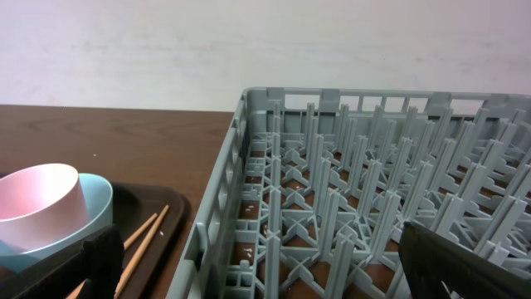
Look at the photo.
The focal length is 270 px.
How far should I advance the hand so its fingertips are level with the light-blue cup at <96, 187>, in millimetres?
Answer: Roughly 197 millimetres.
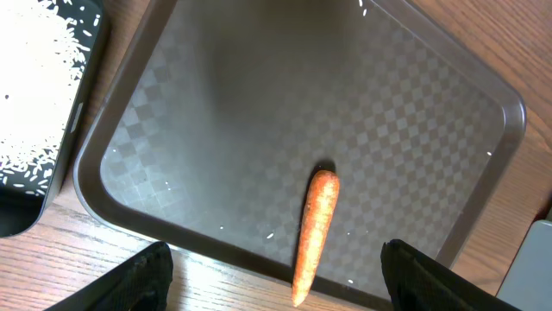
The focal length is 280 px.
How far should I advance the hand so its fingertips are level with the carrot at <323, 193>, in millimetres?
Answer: Roughly 152 millimetres.
